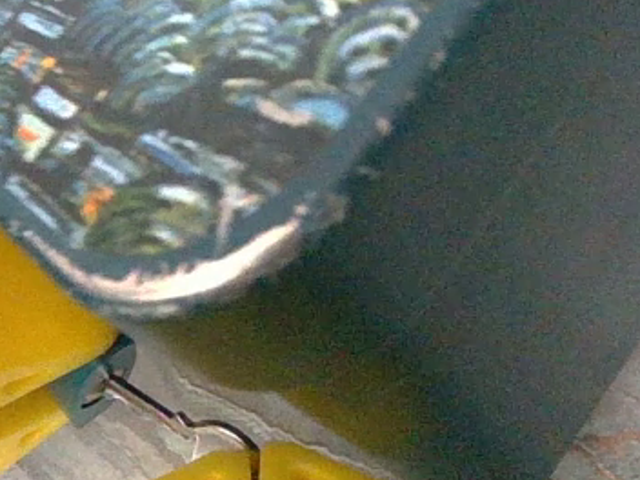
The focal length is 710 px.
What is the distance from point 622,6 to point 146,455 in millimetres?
122

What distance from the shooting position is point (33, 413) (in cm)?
10.5

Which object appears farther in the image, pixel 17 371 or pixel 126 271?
pixel 17 371

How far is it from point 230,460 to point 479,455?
0.029m

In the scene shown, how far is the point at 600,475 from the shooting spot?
109mm

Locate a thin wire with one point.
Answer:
(180,417)

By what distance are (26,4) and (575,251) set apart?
61mm

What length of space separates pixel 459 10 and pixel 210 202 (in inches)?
0.81

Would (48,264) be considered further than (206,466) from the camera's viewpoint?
No

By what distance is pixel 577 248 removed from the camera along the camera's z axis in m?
0.074

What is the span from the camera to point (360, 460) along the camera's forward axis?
4.89 inches

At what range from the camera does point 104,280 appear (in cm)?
4.7

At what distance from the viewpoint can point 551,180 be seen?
0.063 metres

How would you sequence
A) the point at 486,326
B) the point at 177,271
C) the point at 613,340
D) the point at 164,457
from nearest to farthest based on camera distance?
1. the point at 177,271
2. the point at 486,326
3. the point at 613,340
4. the point at 164,457

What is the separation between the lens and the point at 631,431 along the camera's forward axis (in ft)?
0.358

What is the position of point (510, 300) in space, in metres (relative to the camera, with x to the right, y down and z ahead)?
(0.017, 0.006, 0.068)

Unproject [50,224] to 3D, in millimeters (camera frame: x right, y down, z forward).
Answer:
(-20, -1, 52)

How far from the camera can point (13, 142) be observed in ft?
0.191
